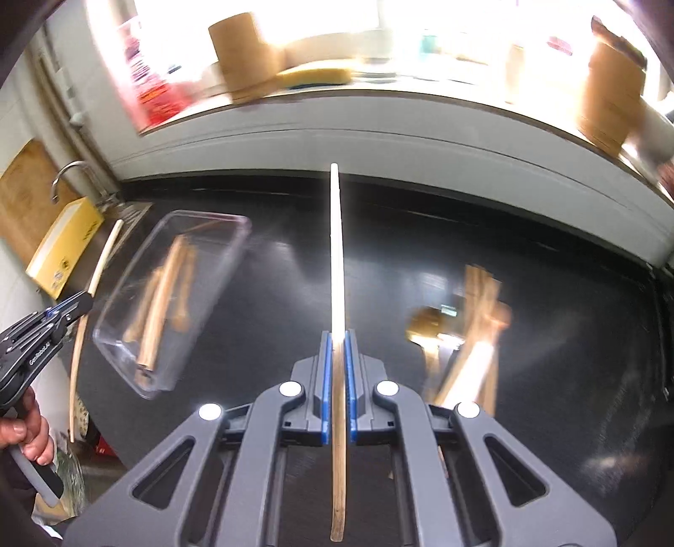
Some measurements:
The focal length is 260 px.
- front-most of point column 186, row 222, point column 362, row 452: Point column 362, row 452.
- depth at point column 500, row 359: 23.3cm.
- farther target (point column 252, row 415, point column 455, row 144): Point column 455, row 144.
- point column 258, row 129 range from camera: 34.2cm.
